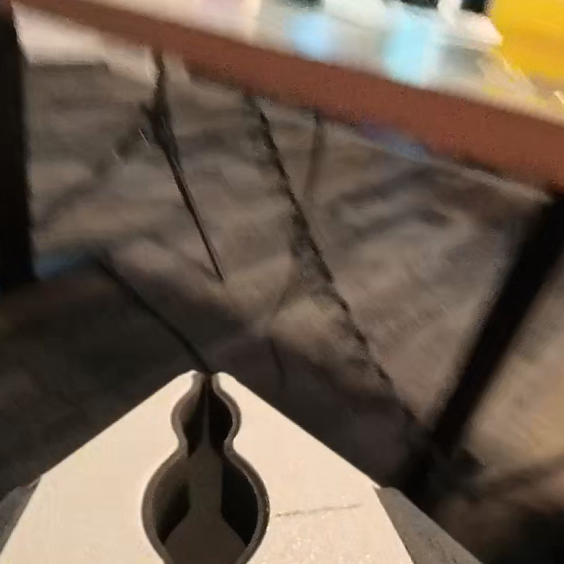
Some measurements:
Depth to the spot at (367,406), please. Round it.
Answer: 1.3 metres
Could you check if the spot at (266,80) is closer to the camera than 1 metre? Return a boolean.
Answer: true
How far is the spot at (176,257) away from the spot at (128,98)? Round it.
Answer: 2.1 metres
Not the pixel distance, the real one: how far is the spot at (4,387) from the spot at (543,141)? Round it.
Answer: 1.0 metres
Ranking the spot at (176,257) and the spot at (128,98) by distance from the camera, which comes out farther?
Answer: the spot at (128,98)
